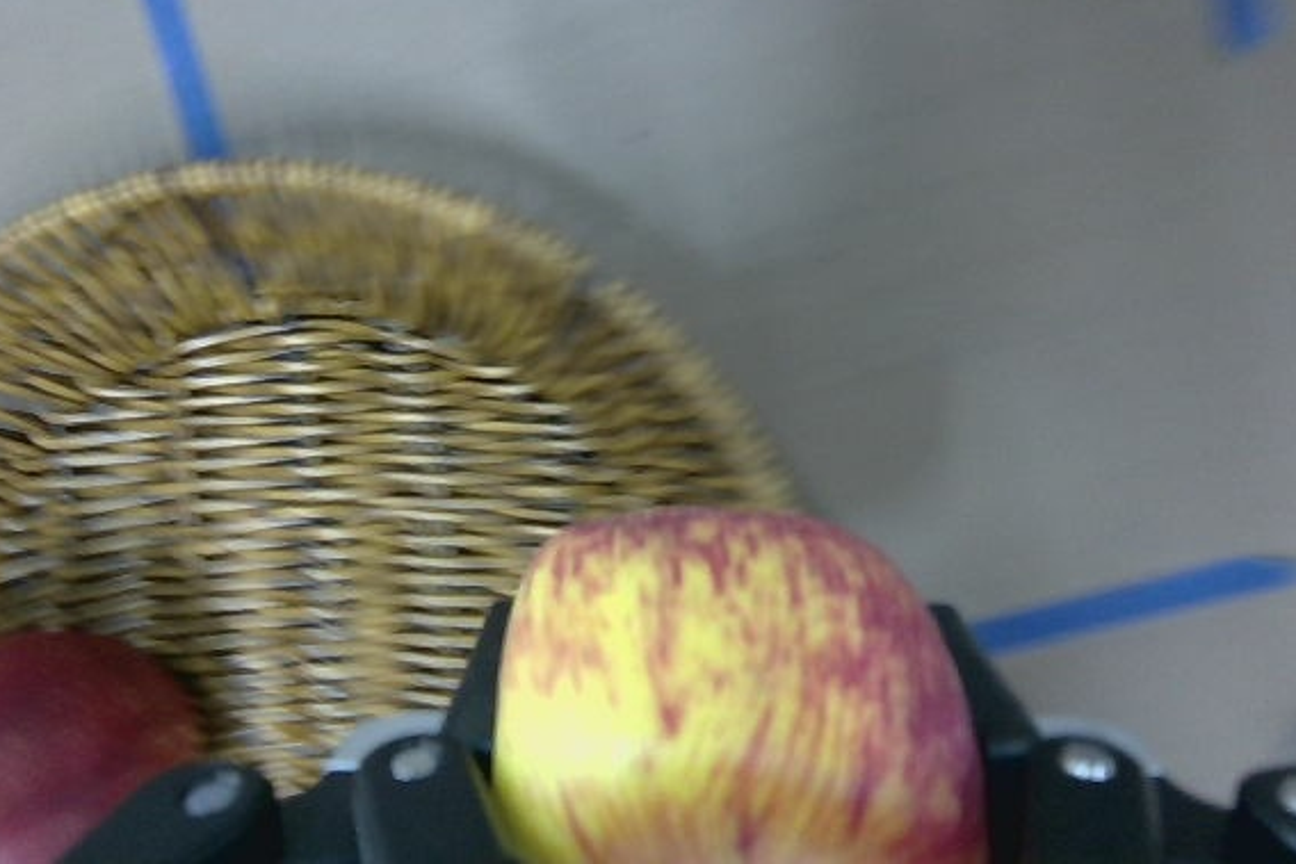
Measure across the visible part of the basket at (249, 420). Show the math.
Physical span: about 14.7 cm
Edge pixels: (99, 189), (405, 707)
Span in pixels = sqrt((405 - 99)^2 + (707 - 189)^2) = 602 px
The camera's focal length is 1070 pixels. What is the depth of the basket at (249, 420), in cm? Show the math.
Distance from the camera = focal length * physical span / span in pixels = 1070 * 14.7 / 602 = 26.1 cm
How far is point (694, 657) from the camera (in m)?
0.112
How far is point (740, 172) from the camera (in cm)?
25.4
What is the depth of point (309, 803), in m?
0.108
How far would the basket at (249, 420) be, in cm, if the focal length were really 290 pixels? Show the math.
Distance from the camera = focal length * physical span / span in pixels = 290 * 14.7 / 602 = 7.1 cm
